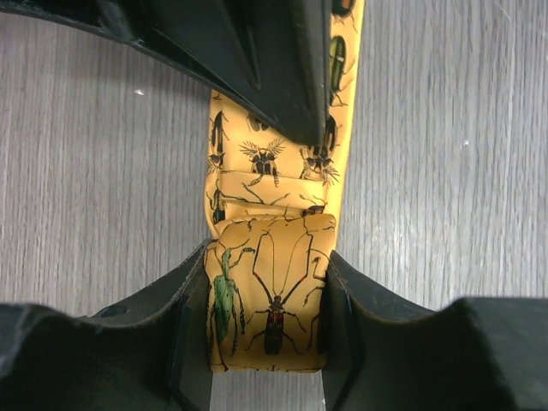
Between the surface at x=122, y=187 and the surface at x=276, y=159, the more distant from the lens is the surface at x=122, y=187.
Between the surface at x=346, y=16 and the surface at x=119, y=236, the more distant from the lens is the surface at x=119, y=236.
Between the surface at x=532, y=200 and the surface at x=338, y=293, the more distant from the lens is the surface at x=532, y=200.
